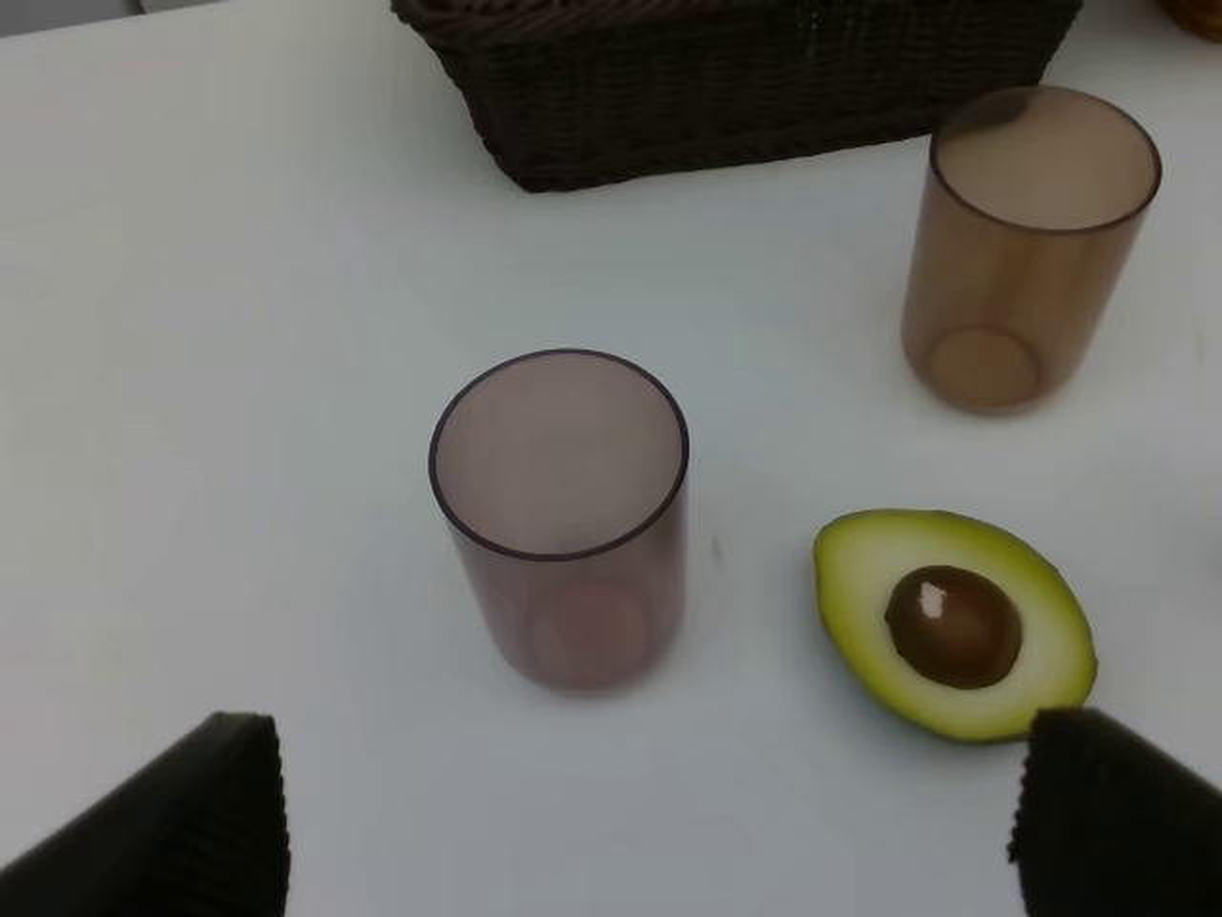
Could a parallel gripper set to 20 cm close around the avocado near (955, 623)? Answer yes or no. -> yes
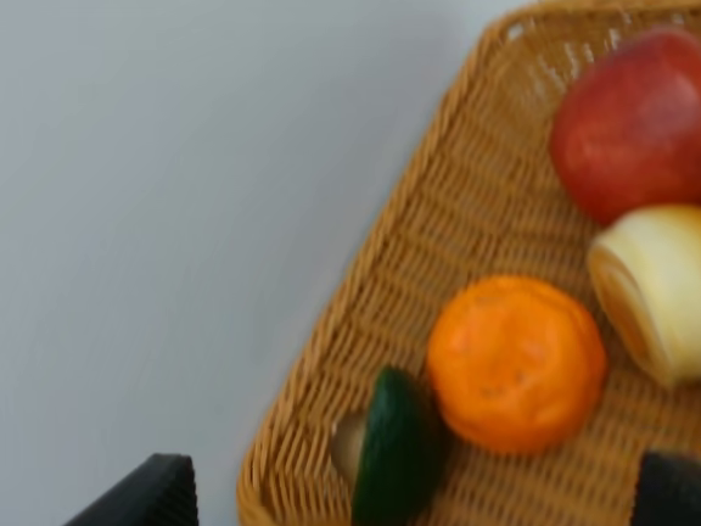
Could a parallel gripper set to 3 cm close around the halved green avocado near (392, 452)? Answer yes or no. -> no
